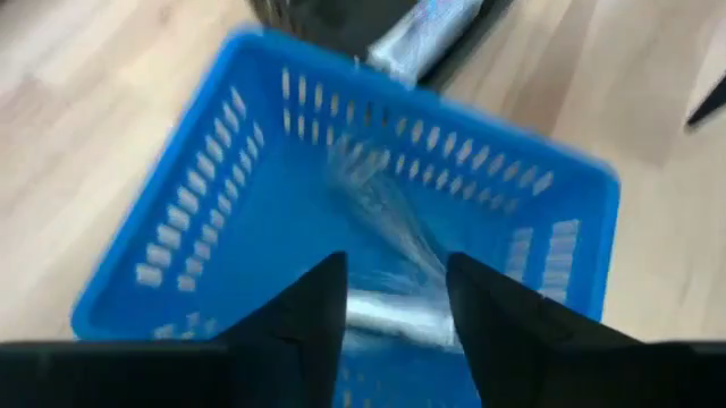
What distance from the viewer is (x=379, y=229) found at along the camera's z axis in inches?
6.83

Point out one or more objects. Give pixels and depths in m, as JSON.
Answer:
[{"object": "blue bin", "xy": [204, 228], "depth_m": 0.146}]

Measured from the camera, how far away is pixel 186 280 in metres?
0.143

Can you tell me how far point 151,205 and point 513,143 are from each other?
12.7cm

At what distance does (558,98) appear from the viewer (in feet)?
0.687

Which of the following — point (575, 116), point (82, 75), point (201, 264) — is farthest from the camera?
point (575, 116)

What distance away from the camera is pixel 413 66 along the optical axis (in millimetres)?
162

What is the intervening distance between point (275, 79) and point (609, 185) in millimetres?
132

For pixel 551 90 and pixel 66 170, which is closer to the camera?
pixel 66 170

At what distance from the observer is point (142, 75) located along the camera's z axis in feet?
0.589

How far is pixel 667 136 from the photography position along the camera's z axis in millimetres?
213

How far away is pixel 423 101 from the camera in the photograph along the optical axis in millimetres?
135

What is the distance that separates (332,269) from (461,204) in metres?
0.107

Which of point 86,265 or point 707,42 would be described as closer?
point 86,265

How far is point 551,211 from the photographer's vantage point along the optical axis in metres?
0.155

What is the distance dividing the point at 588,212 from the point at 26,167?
0.236m

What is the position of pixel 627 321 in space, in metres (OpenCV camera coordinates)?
(0.131, 0.057, 0.182)

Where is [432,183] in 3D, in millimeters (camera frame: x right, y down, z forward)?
(32, -12, 179)
